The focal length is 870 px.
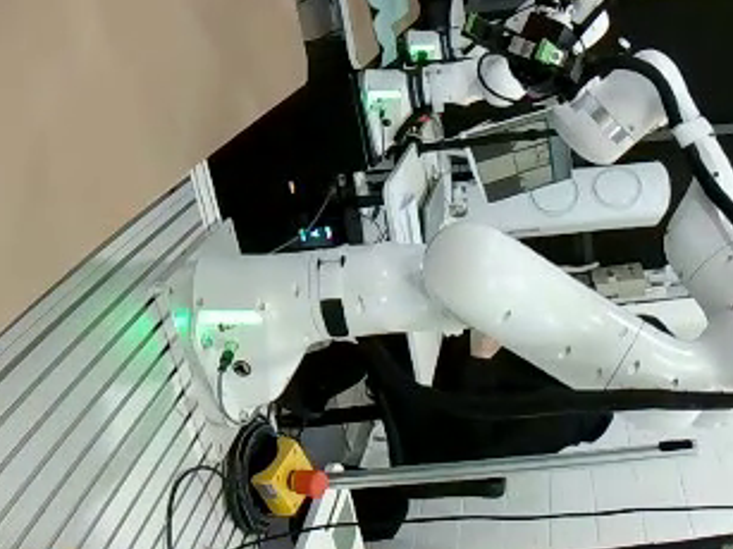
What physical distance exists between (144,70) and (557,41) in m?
0.56

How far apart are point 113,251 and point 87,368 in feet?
0.44

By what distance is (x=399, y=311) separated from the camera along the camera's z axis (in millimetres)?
990

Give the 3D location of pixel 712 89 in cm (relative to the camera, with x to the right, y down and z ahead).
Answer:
(201.7, -112.4, 475.6)

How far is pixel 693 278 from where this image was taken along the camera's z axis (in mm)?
1008

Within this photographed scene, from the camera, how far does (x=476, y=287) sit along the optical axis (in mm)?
907

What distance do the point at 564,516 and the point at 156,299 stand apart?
2.81m

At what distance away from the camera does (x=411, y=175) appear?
7.856ft

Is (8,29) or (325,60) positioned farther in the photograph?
(325,60)

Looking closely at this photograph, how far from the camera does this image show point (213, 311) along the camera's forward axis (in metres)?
1.00

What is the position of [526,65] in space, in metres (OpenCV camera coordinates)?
(0.193, -0.261, 1.038)

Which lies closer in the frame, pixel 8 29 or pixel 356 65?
pixel 8 29

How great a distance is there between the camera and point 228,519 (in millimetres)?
1043

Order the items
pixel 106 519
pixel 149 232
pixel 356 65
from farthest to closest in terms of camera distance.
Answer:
1. pixel 356 65
2. pixel 149 232
3. pixel 106 519

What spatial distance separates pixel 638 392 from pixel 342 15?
49.18 inches

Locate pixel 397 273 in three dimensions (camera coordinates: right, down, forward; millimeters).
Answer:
(35, -2, 987)

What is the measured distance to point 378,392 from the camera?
2.73 m

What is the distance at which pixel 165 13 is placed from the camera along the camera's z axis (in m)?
0.70

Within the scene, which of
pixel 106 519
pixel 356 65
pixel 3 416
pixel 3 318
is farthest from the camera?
pixel 356 65

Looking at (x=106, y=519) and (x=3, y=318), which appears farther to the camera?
(x=106, y=519)

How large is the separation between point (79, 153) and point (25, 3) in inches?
4.28

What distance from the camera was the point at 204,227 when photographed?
1084mm

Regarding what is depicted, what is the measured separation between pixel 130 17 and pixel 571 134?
67.2cm
